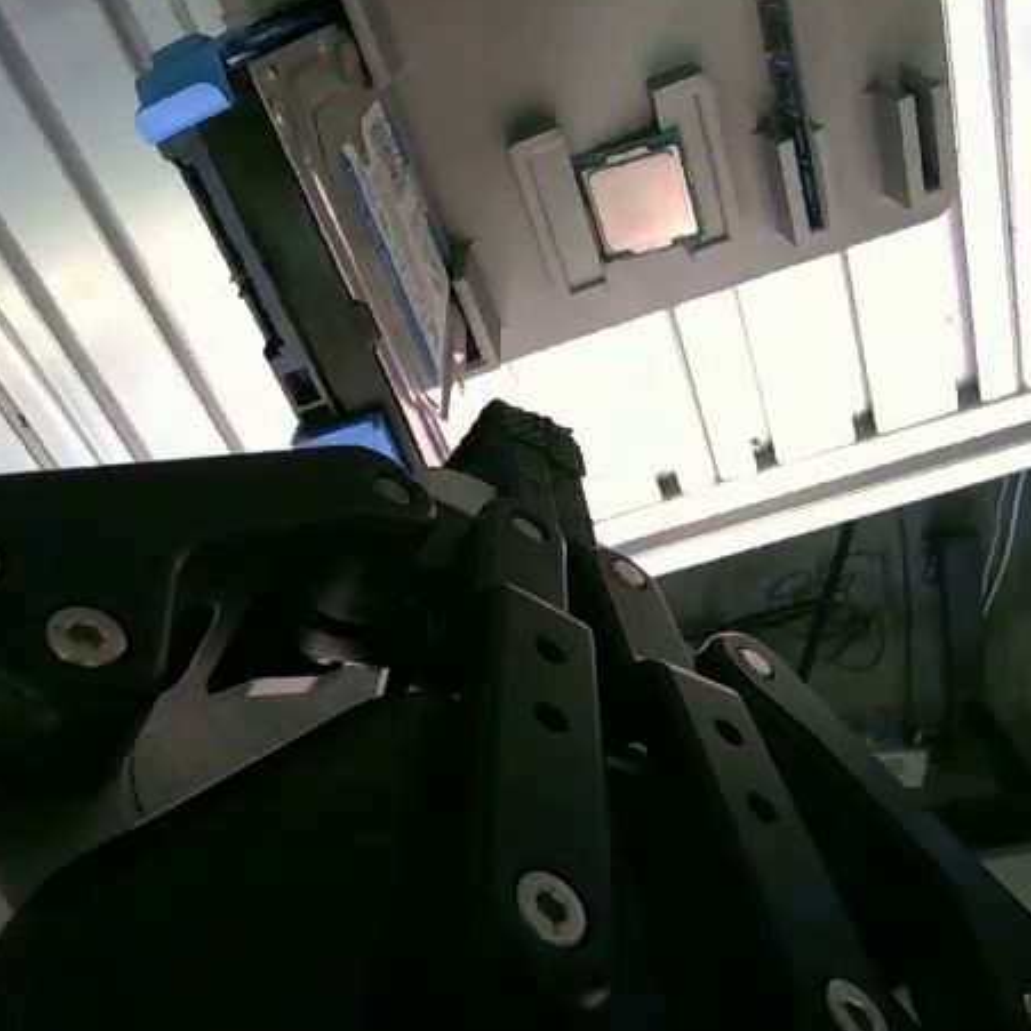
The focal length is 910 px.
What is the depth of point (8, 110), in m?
0.306
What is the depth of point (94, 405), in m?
0.365
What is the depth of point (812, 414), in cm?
35.9
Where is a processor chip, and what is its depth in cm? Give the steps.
Position in the image: (638, 193)
Edge pixels: (626, 149), (653, 250)
Span in pixels = √((653 - 626)² + (250 - 149)²) = 105 px
True span ≈ 3.4 cm
Distance = focal length · true span / span in pixels = 910 · 3.4 / 105 = 29.5 cm
